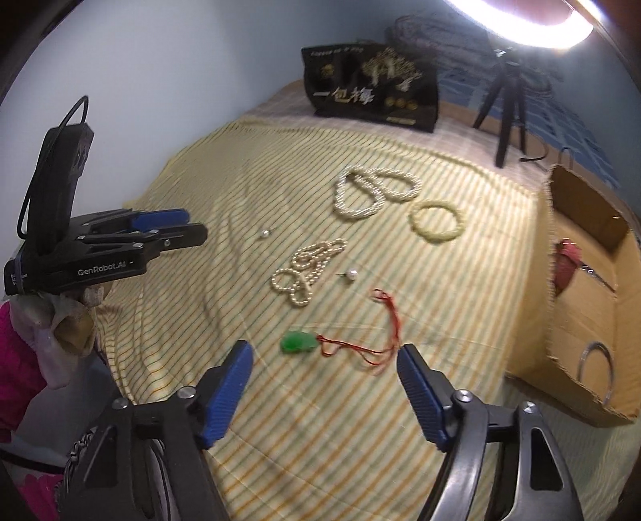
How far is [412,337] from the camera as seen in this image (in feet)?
0.590

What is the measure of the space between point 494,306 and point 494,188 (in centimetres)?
16.8

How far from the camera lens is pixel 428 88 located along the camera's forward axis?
268 millimetres

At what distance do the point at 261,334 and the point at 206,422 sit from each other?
0.142 metres

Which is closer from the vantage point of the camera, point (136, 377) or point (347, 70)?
point (136, 377)

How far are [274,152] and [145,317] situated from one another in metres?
0.296

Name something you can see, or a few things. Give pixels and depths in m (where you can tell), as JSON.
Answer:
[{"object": "small pearl necklace", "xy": [307, 269]}, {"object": "long pearl necklace", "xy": [373, 192]}, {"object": "striped bedsheet", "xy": [321, 421], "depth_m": 0.160}, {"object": "bead bracelet", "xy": [437, 221]}, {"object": "green jade pendant", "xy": [297, 342], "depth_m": 0.192}, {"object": "bangle", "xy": [597, 369]}]

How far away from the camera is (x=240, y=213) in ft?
0.929

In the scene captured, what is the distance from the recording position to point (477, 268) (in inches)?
7.72

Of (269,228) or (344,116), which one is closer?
(269,228)

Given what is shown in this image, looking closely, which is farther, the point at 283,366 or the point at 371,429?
the point at 283,366

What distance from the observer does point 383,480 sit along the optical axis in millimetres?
128

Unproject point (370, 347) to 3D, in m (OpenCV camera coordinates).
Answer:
(0.037, 0.053, 0.182)

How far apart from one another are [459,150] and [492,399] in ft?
1.103

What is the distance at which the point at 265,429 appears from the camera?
0.529 ft

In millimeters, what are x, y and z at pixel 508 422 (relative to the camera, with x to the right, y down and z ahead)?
(63, 49, 54)

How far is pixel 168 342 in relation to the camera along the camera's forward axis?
0.214 meters

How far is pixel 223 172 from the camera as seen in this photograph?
1.107 feet
